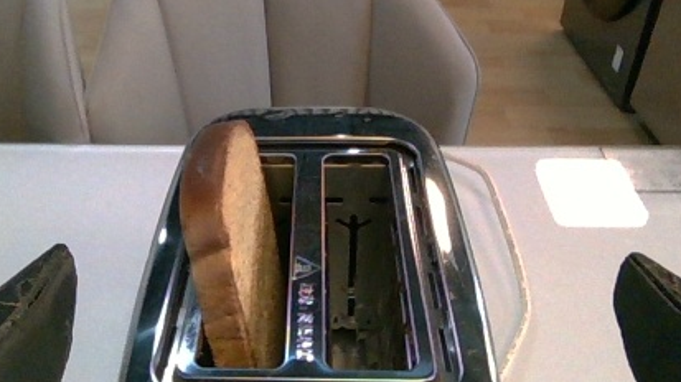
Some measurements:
1. Do you know how far the fingertips are from the shiny silver toaster at (x=312, y=381), in mm?
168 millimetres
2. How big is the sideways gap from the hand to the brown crust at (x=225, y=247), and which way, in mm?
Left 35 millimetres
3. Determine the axial distance between the fingertips and the brown crust at (x=225, y=247). Answer in mm.
132 millimetres
